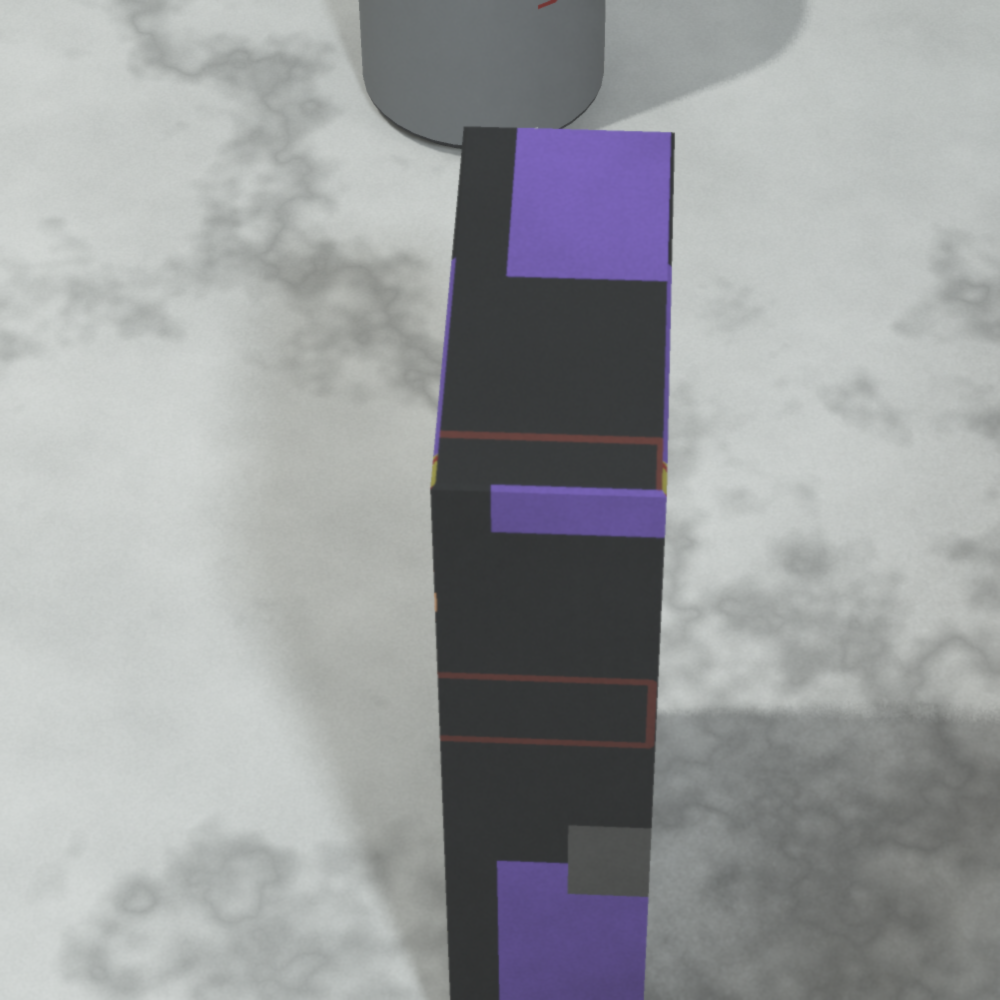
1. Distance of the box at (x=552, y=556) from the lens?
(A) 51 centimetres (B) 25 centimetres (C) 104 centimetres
A
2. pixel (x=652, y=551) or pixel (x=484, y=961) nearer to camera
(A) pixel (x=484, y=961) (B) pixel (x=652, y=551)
B
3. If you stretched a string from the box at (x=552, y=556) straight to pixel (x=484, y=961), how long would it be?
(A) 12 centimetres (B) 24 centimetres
A
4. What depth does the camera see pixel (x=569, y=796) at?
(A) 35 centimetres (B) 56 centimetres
B
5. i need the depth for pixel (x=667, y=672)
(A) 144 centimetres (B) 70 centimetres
B
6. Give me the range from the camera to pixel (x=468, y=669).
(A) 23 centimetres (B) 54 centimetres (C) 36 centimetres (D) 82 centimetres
B
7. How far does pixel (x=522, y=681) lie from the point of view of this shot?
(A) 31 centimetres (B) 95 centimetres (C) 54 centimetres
C
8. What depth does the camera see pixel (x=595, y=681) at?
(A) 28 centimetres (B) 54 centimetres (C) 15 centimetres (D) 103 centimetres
B
